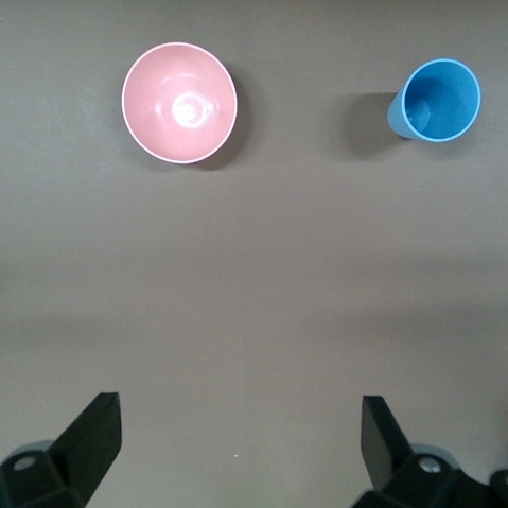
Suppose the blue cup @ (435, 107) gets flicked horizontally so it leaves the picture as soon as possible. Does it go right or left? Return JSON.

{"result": "right"}

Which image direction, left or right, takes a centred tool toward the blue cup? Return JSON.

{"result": "right"}

